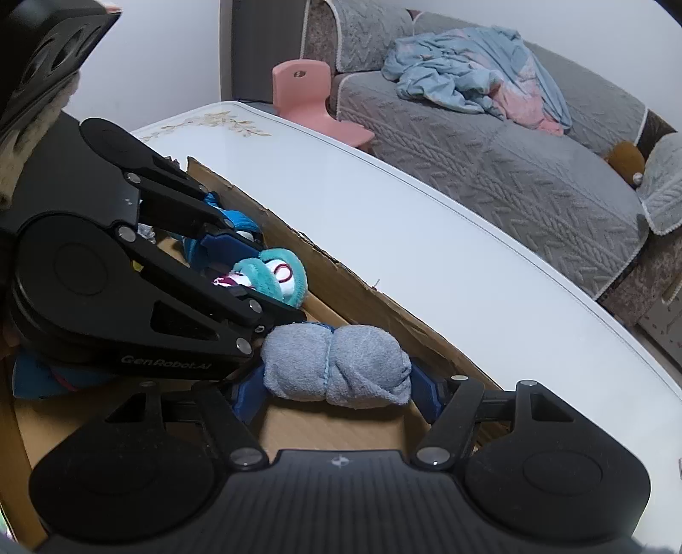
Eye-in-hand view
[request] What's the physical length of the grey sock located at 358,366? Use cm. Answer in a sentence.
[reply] From one end to the other, the grey sock located at 358,366 is roughly 6.1 centimeters.
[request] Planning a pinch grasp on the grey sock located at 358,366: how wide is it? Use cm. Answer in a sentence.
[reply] Measured across, the grey sock located at 358,366 comes to 3.2 centimeters.
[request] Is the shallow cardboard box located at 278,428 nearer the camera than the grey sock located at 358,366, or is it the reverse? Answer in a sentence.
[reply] Measured from the camera, the closer of the shallow cardboard box located at 278,428 and the grey sock located at 358,366 is the grey sock.
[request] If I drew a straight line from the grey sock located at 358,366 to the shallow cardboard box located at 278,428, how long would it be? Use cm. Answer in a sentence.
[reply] The distance from the grey sock located at 358,366 to the shallow cardboard box located at 278,428 is 6.2 centimeters.
